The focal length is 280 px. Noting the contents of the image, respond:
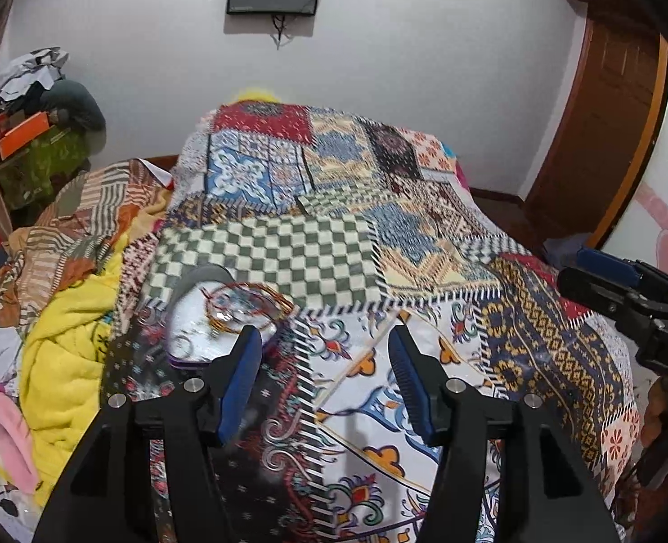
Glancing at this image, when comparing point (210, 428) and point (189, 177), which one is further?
point (189, 177)

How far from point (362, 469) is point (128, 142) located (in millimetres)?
1649

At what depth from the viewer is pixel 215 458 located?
15.3cm

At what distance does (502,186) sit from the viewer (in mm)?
1870

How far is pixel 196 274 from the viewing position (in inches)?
9.01

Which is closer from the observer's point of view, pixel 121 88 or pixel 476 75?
pixel 121 88

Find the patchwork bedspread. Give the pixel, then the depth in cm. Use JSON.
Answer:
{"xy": [352, 260], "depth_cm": 28.6}

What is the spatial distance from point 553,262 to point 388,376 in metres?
1.608

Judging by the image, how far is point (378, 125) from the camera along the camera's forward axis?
72.4cm

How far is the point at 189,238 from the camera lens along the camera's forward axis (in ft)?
0.885

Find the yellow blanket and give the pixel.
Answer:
[69, 332]

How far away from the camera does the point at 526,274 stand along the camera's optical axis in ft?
1.045

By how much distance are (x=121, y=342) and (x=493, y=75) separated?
1.963m

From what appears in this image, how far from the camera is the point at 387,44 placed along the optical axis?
1.000m

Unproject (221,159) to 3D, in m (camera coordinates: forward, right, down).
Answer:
(0.442, -0.204, -0.201)

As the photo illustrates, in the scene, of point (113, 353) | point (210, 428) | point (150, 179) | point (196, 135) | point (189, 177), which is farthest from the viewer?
point (150, 179)

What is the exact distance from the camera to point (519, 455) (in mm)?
49

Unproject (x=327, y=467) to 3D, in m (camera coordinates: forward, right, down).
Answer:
(0.162, -0.003, 0.140)

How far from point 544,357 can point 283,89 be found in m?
1.395
